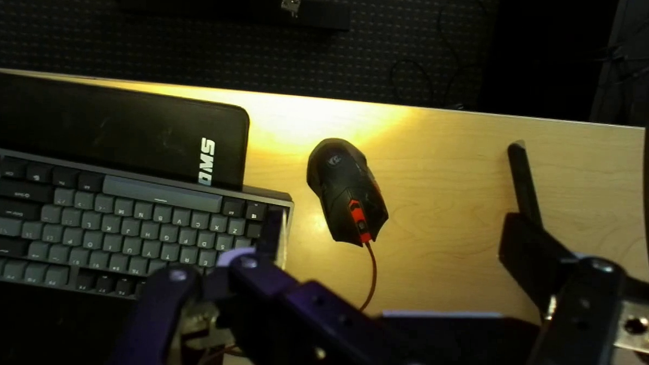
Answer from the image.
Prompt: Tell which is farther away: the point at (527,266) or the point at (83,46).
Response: point at (83,46)

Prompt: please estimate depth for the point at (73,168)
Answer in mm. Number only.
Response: 386

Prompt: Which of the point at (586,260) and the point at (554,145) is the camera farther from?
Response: point at (554,145)

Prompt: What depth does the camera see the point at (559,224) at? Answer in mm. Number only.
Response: 496

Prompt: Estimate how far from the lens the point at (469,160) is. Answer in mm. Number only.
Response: 469

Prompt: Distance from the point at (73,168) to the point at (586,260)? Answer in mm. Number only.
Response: 419

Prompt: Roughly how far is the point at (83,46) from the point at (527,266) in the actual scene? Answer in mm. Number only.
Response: 1284

